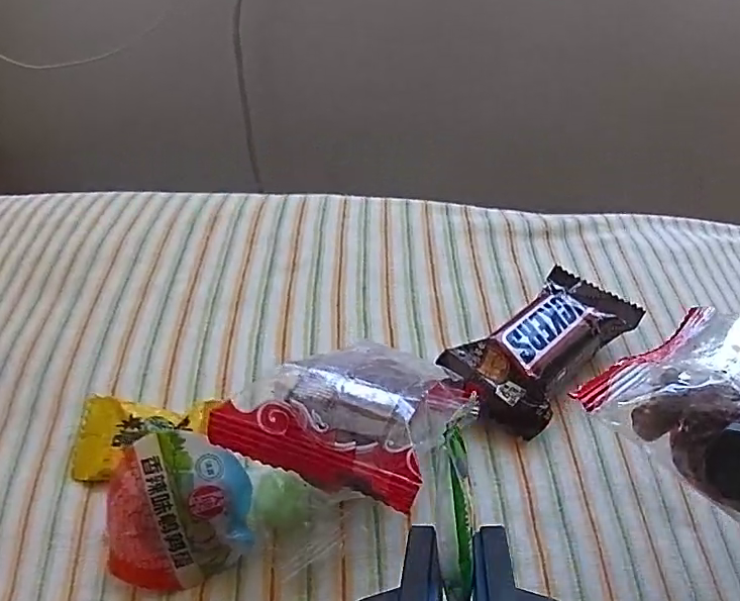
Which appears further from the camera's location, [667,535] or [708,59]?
[708,59]

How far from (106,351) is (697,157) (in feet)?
2.268

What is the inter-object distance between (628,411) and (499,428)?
0.196 ft

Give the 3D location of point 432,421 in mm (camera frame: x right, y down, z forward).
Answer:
(15, 29, 146)

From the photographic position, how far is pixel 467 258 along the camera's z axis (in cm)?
26.5

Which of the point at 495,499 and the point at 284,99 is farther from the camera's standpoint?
the point at 284,99

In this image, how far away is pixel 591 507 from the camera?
0.569 ft

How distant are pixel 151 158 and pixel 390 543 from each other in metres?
0.566

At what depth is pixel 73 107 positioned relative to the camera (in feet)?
1.911

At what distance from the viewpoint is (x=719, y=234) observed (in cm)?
31.3

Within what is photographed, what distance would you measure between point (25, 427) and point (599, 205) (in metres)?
0.660

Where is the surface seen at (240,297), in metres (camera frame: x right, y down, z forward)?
(-0.049, -0.002, 0.232)

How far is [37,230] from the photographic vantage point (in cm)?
25.6

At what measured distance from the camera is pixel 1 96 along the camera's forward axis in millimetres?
565

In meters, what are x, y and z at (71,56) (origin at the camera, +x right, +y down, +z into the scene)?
(-0.308, -0.254, 0.547)

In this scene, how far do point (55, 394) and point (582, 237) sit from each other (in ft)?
0.784

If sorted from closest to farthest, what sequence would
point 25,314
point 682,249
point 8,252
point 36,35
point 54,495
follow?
point 54,495 < point 25,314 < point 8,252 < point 682,249 < point 36,35

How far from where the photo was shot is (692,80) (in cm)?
59.9

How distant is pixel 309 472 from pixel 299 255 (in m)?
0.130

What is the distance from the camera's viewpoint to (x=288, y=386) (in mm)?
145

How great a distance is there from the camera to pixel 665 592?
15.0 cm

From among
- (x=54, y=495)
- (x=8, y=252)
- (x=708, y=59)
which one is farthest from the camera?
(x=708, y=59)

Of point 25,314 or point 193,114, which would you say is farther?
point 193,114
